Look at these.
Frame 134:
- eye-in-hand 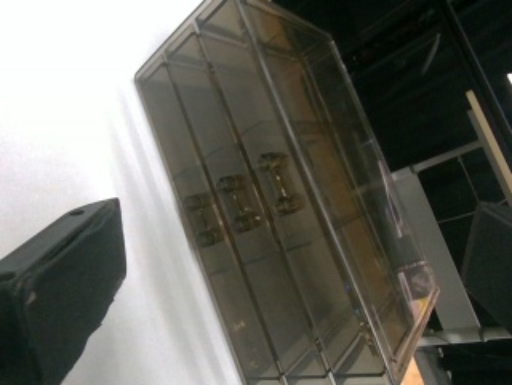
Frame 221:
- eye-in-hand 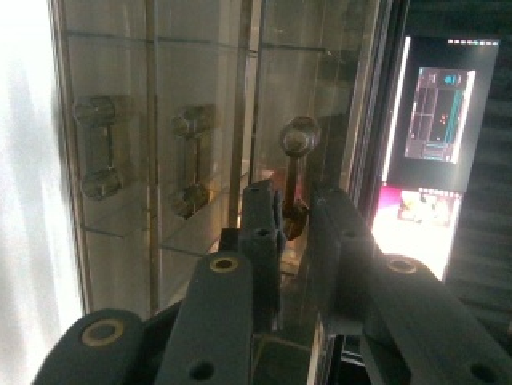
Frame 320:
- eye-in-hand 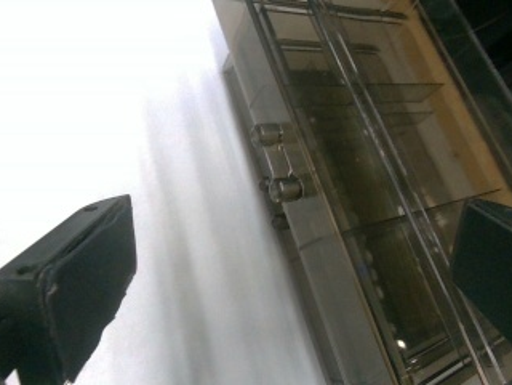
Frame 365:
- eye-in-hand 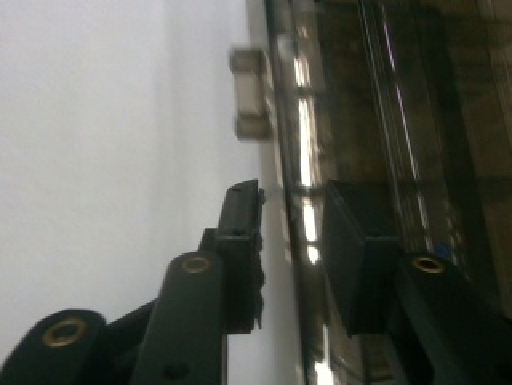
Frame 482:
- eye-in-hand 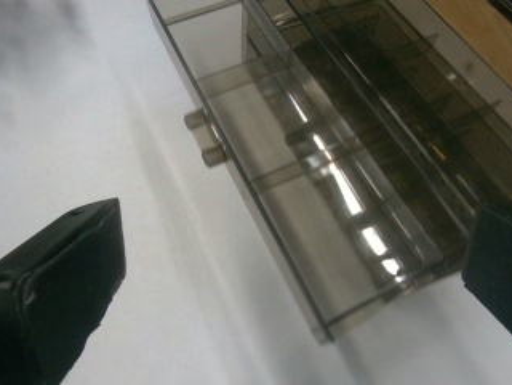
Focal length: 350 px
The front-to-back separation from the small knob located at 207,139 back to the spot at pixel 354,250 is 63 millimeters.
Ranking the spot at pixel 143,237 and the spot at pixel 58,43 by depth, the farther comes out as the spot at pixel 58,43.
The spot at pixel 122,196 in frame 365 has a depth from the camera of 189 millimeters.
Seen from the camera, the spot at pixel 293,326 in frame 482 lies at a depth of 221 millimeters.
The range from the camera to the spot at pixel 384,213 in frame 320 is 154 millimeters.
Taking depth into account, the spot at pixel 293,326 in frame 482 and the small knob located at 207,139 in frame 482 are 130 millimeters apart.
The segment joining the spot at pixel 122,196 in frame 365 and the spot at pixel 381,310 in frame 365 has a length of 152 millimeters.
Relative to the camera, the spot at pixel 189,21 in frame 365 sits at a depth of 216 millimeters.
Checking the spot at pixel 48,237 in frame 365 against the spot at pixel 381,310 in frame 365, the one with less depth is the spot at pixel 381,310 in frame 365.
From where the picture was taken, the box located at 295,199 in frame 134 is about 189 millimeters away.
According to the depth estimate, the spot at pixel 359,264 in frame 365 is 75 millimeters from the camera.
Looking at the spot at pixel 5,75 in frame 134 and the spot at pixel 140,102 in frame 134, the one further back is the spot at pixel 140,102 in frame 134.
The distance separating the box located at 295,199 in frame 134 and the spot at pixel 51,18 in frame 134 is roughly 190 millimeters.
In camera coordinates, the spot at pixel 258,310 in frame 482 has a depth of 224 millimeters.
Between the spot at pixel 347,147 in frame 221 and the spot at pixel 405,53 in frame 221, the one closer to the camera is the spot at pixel 347,147 in frame 221.
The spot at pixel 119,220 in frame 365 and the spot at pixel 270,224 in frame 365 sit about 84 millimeters from each other.
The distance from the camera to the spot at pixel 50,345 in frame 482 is 61 millimeters.
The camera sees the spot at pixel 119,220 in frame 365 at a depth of 186 millimeters.
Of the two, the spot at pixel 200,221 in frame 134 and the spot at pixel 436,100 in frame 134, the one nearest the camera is the spot at pixel 200,221 in frame 134.
